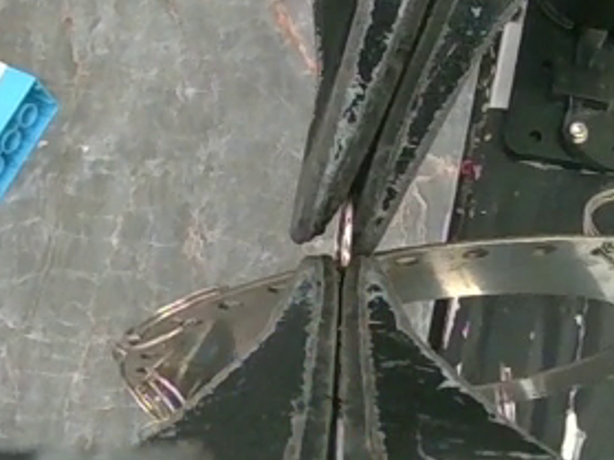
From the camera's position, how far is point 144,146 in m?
0.495

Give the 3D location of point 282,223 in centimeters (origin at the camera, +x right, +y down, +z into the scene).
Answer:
(-1.1, -0.4, 46.8)

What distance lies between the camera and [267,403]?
0.299ft

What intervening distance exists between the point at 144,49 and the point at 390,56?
40.6 cm

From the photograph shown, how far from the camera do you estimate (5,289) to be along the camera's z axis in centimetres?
48.0

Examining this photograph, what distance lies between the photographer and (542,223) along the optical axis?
17.56 inches

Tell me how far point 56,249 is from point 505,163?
226mm

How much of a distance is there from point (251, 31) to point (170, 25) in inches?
1.83

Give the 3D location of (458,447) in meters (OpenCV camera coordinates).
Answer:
(0.013, 0.018, 0.080)

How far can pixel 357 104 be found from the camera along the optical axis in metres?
0.133

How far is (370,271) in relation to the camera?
13.6 cm

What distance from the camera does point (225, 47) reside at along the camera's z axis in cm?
50.8

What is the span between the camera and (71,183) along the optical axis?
1.621ft

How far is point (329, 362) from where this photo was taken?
0.104m

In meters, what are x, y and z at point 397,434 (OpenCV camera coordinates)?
(0.008, 0.017, 0.083)
